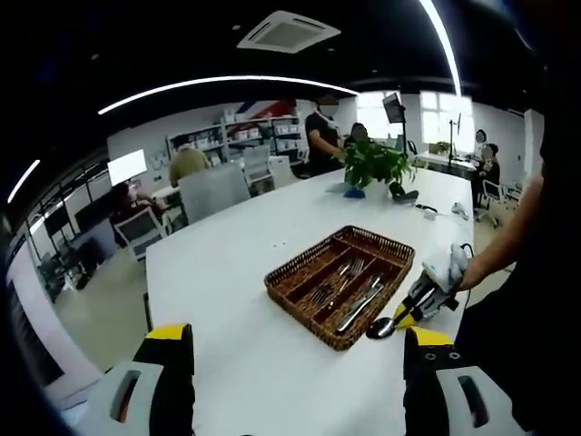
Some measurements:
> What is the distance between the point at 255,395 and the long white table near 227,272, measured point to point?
0.391 m
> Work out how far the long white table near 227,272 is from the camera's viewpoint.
0.565 m
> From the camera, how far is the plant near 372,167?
0.789 m
